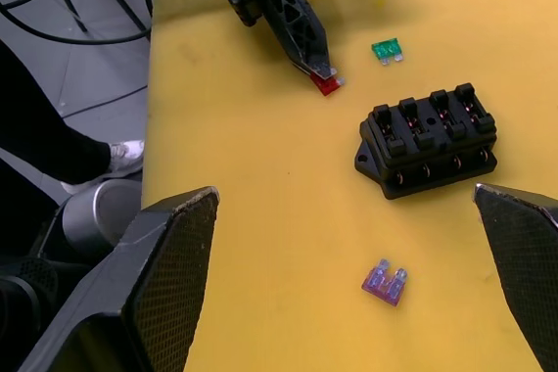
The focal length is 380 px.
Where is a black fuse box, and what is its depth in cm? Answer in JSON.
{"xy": [432, 142], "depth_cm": 19.3}
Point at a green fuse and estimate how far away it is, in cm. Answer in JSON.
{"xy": [388, 49], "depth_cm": 26.8}
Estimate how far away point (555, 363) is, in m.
0.072
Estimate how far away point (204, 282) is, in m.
0.091
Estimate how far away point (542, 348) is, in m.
0.076
